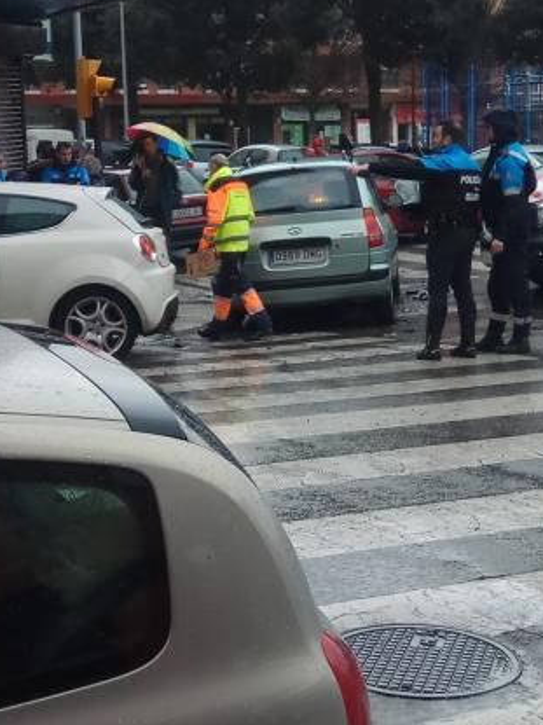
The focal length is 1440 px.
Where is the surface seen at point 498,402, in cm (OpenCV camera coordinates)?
(154, 27, 980)

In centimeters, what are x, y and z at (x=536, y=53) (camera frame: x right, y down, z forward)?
(618, -719, 3367)

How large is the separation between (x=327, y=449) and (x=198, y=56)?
46328 millimetres

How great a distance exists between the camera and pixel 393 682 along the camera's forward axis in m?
4.94

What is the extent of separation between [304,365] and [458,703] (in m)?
7.03

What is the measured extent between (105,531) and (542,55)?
3251 centimetres

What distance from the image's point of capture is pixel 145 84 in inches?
2528

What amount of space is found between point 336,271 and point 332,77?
4704 cm

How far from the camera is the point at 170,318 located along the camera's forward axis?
485 inches

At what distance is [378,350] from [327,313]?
2212mm

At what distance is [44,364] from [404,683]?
2346 millimetres

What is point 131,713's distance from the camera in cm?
258

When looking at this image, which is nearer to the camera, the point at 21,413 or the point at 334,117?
the point at 21,413

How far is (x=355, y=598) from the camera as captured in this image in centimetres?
579

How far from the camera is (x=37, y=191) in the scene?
11.9 metres

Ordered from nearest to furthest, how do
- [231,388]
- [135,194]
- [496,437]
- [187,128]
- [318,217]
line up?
[496,437], [231,388], [318,217], [135,194], [187,128]

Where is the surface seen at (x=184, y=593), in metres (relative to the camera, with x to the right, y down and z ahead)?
(-0.16, 0.43, 2.68)

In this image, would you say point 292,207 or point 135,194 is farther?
point 135,194

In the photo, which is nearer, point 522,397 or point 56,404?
point 56,404

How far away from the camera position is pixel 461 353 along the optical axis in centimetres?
1175

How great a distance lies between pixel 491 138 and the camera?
1165 cm

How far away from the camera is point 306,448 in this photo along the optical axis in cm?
855

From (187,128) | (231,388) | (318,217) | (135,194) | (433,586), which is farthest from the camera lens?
(187,128)
